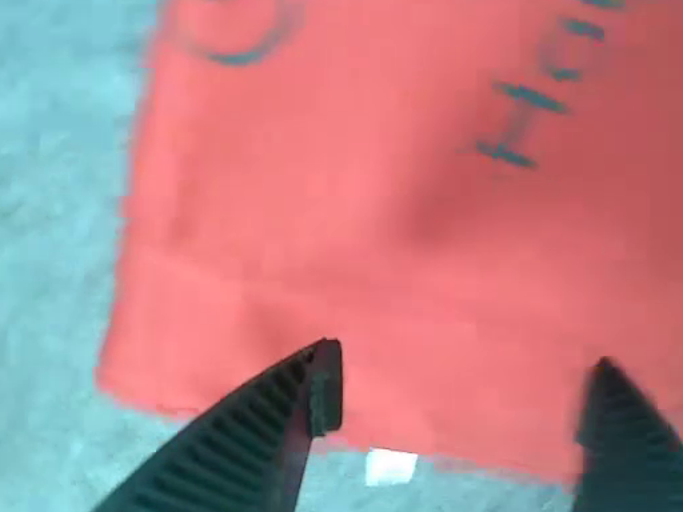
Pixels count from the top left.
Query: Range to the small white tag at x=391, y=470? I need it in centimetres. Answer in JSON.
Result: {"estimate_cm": 20.3}
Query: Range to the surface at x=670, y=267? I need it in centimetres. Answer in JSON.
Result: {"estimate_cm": 16.5}
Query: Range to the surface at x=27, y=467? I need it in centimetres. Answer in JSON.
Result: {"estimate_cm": 21.5}
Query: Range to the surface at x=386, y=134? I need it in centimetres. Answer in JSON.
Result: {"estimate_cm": 15.6}
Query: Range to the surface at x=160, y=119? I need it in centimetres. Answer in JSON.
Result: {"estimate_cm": 16.0}
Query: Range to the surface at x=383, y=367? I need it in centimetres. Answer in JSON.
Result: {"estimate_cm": 18.7}
